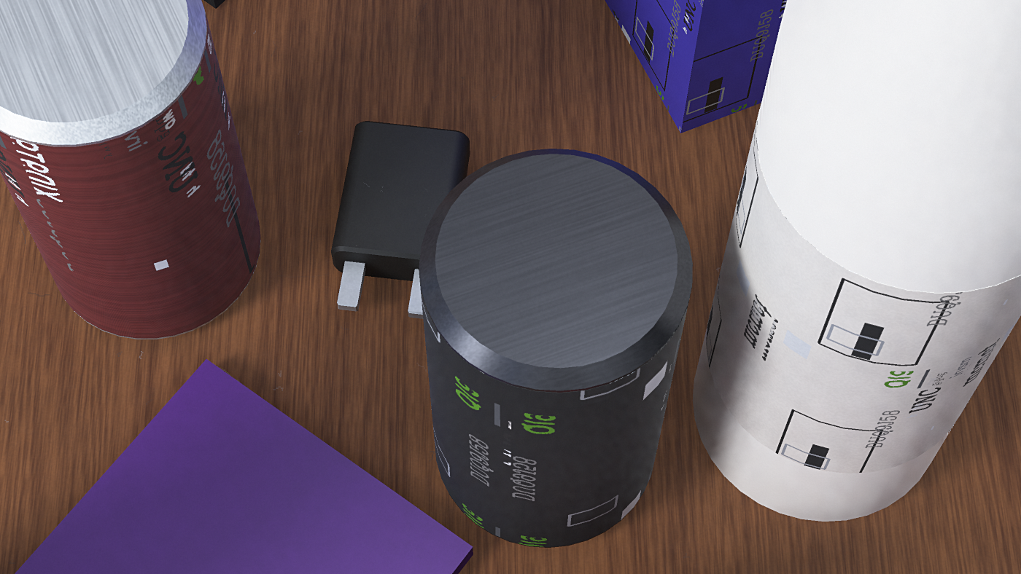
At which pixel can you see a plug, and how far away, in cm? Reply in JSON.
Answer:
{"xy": [392, 203], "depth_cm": 54.2}

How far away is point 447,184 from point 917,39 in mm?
237

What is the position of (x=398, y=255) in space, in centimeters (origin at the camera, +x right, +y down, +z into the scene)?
(-3.4, -1.0, 53.5)

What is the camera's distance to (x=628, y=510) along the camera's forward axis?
508mm

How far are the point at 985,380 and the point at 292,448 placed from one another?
21.2 centimetres

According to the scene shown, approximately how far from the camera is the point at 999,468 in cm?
52.2

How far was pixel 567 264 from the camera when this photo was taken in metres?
0.415

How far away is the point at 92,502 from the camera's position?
50.8 centimetres

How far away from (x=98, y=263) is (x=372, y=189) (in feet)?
0.307

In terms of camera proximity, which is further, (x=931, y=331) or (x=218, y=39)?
(x=218, y=39)

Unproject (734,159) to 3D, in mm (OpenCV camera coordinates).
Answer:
(74, -42, 570)

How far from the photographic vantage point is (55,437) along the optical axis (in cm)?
52.5

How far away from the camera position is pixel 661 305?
410 mm

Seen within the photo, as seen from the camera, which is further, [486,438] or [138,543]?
[138,543]

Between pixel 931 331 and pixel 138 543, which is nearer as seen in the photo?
pixel 931 331

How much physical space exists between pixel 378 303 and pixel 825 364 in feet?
0.559

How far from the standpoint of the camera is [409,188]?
545 mm

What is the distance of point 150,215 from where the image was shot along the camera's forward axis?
0.472m
